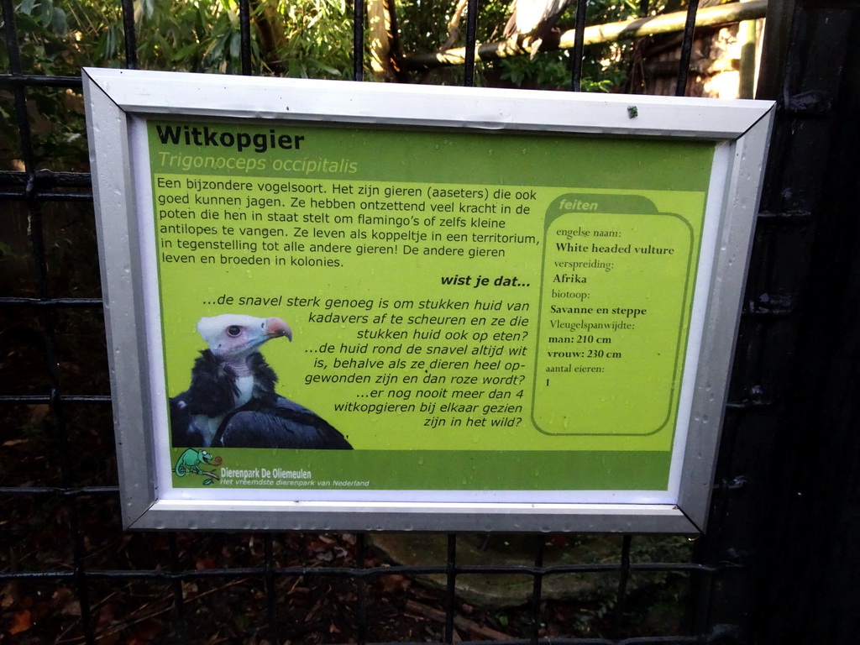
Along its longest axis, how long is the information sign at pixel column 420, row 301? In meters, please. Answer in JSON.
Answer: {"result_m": 0.320}
